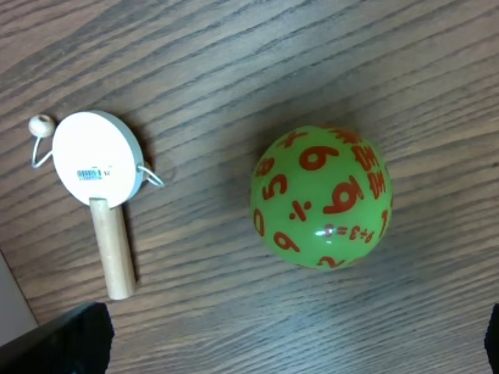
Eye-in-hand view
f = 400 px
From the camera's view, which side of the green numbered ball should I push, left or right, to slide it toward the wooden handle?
right
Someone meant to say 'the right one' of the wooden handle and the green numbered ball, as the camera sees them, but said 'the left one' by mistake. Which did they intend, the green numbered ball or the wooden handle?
the green numbered ball
